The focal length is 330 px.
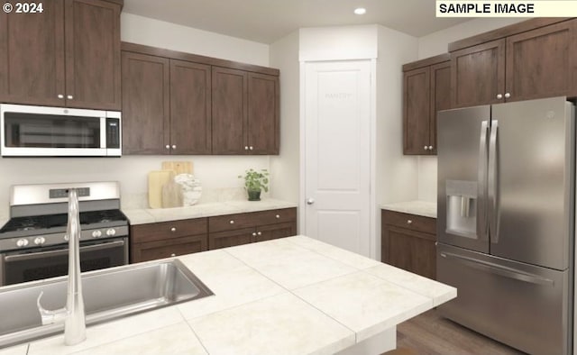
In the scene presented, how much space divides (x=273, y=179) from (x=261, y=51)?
151 cm

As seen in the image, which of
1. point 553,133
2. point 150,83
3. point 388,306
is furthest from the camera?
point 150,83

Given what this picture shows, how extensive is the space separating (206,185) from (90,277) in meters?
2.28

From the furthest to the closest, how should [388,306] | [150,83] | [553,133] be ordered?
[150,83] > [553,133] > [388,306]

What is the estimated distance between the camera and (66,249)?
2.28m

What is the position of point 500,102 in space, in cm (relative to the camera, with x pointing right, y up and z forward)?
(161, 57, 250)

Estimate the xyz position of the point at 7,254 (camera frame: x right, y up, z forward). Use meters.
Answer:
(-1.79, -0.49, 2.10)

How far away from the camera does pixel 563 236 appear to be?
2.03 m

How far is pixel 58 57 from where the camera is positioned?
8.13ft

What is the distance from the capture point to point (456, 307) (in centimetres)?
263

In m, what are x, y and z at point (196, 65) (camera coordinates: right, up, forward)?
(-0.88, 1.08, 3.16)

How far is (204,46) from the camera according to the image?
349 centimetres

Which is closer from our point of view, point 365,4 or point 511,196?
point 511,196

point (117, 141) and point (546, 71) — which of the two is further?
point (117, 141)

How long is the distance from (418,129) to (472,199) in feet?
3.65

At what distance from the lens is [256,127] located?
355 centimetres

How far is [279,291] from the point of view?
1.16 metres

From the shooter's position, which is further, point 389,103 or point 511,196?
point 389,103

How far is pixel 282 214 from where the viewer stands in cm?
336

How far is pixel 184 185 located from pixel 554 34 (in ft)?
10.3

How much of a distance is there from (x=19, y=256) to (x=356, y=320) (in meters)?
2.24

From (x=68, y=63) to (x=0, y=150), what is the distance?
2.59 feet

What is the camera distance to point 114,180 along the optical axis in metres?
3.05
